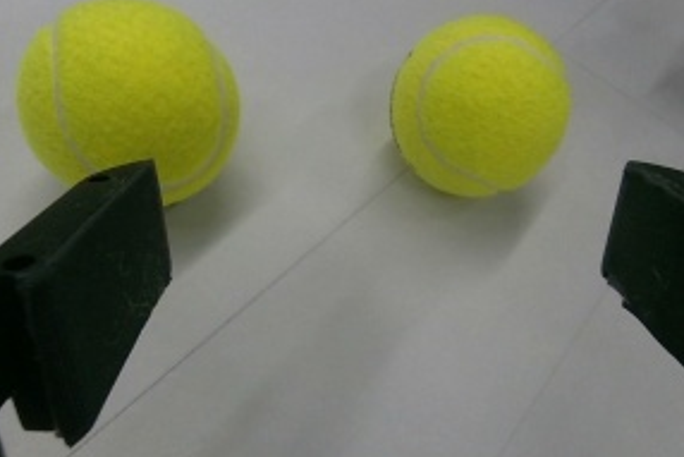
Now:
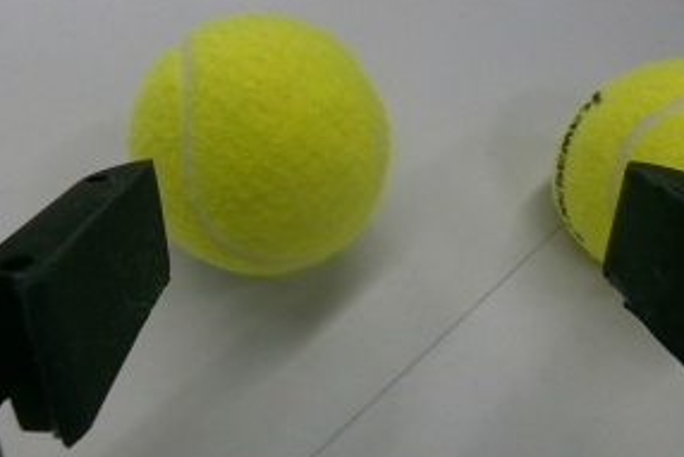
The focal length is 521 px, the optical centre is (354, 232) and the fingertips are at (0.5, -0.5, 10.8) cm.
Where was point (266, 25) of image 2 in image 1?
[120, 2]
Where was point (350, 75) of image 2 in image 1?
[191, 37]
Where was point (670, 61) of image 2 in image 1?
[460, 18]
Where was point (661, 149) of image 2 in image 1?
[446, 82]
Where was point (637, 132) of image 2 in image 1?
[431, 72]
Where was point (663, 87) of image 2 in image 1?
[448, 36]
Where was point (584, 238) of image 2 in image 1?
[415, 166]
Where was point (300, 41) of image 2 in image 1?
[147, 13]
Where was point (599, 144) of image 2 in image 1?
[408, 86]
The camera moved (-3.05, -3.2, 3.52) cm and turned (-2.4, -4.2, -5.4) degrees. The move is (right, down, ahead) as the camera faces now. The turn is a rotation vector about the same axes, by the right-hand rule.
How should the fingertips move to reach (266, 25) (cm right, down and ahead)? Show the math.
In image 1: (120, 2)
Lens distortion: small
With the camera's turn undone = (120, 2) rotated by (2.4, 4.2, 5.4) degrees = (183, -37)
Parallax in x = 183 - 266 = -83 px
Pixels from centre = 183 - 354 = -171 px
Depth = (focal length × move right - pixels from centre × move ahead) / parallax = (521 × (-3.05) - (-171) × 3.52) / (-83) = (-1589.05 - (-601.92)) / (-83) = -987.13 / (-83) = 11.9 cm
Right of the camera = (x - centre x) × depth / focal length = (266 - 354) × 11.9 / 521 = -2.0 cm
Down from the camera = (y - centre y) × depth / focal length = (25 - 232) × 11.9 / 521 = -4.7 cm
Offset = (right, down, depth) - fingertips = (-2.0, -4.7, 11.9) - (0.5, -0.5, 10.8) = (-2.5, -4.2, 1.1) cm
Between the fingers? no
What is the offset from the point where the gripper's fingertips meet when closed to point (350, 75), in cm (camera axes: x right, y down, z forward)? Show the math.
In image 1: (191, 37)
Lens distortion: small
With the camera's turn undone = (191, 37) rotated by (2.4, 4.2, 5.4) degrees = (249, 3)
Parallax in x = 249 - 350 = -101 px
Pixels from centre = 249 - 354 = -105 px
Depth = (focal length × move right - pixels from centre × move ahead) / parallax = (521 × (-3.05) - (-105) × 3.52) / (-101) = (-1589.05 - (-369.6)) / (-101) = -1219.45 / (-101) = 12.1 cm
Right of the camera = (x - centre x) × depth / focal length = (350 - 354) × 12.1 / 521 = -0.1 cm
Down from the camera = (y - centre y) × depth / focal length = (75 - 232) × 12.1 / 521 = -3.6 cm
Offset = (right, down, depth) - fingertips = (-0.1, -3.6, 12.1) - (0.5, -0.5, 10.8) = (-0.6, -3.1, 1.3) cm
Between the fingers? no
